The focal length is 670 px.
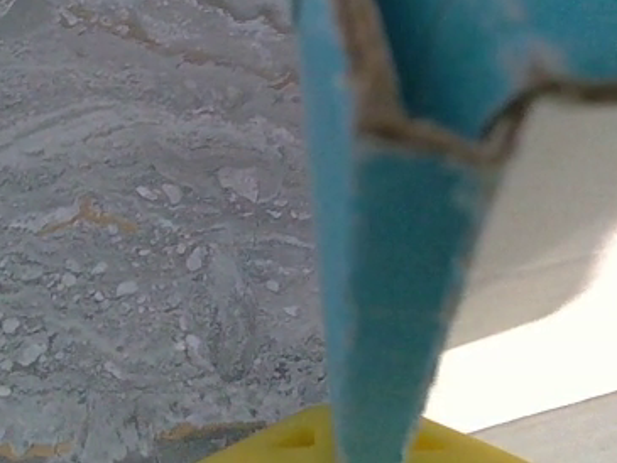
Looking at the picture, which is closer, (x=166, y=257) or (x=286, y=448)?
(x=286, y=448)

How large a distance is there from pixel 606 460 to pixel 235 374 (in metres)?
0.082

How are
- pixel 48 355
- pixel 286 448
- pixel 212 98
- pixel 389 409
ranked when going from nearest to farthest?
pixel 389 409 → pixel 286 448 → pixel 48 355 → pixel 212 98

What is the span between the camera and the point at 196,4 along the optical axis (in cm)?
17.3

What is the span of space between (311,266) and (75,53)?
7.9 cm

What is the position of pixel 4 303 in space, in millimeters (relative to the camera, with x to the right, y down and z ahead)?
(-65, 15, 145)

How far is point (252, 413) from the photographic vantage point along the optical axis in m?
0.141

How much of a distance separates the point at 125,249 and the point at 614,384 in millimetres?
111

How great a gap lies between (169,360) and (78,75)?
0.074m

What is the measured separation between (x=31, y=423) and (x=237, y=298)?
4.8 cm

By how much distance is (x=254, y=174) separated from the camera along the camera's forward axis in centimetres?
15.8

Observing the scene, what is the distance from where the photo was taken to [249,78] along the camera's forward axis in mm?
167

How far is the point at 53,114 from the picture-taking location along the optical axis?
0.160 meters

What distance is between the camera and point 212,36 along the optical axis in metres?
0.170

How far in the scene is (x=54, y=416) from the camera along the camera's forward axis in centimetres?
13.9

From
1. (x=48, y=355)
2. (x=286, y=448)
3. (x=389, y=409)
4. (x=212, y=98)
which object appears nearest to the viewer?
(x=389, y=409)

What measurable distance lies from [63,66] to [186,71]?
30 millimetres

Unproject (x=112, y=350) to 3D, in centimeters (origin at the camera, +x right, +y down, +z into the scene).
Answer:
(-4.1, 2.5, 14.4)

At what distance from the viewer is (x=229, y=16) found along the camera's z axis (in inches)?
6.78

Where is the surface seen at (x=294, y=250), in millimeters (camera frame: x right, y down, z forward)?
(-3, 4, 154)

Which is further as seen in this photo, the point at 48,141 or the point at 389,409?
the point at 48,141

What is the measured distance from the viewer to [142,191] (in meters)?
0.155

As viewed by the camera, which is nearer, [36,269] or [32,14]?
[36,269]
